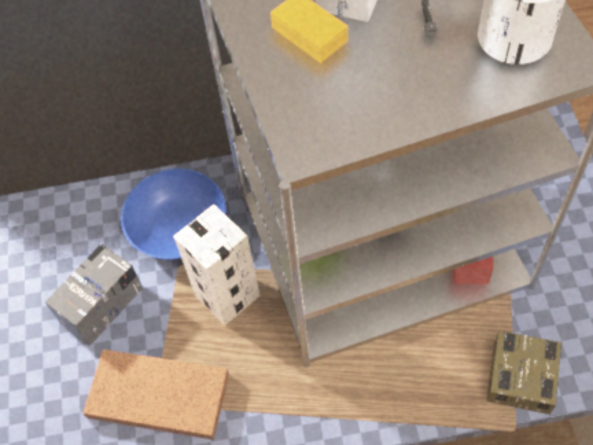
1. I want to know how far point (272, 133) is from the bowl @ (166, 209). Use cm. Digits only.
56
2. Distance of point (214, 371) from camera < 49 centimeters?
no
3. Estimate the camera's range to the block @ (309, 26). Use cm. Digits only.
89
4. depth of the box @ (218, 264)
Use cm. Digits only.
113
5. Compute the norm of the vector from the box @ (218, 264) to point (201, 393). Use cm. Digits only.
20
